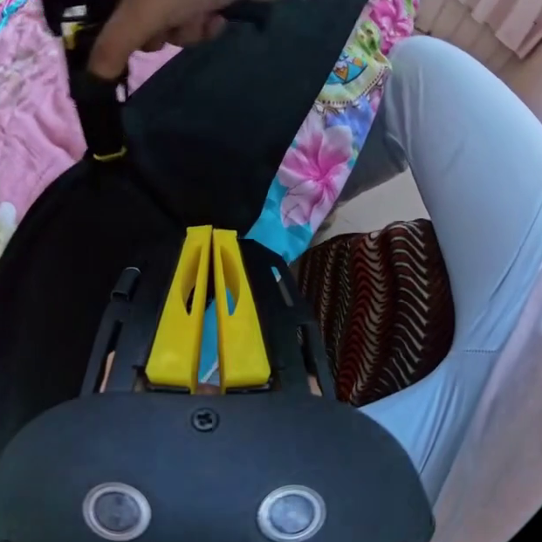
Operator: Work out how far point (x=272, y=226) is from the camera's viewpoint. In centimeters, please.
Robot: 25.5 centimeters.
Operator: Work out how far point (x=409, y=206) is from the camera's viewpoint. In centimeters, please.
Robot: 96.7 centimeters.
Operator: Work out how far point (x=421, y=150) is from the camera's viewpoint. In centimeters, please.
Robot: 30.6 centimeters.
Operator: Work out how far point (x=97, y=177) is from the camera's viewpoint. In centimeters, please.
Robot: 18.0 centimeters.
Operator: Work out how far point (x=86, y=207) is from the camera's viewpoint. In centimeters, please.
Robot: 17.9 centimeters.
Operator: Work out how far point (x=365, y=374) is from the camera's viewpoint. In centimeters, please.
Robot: 36.8 centimeters.
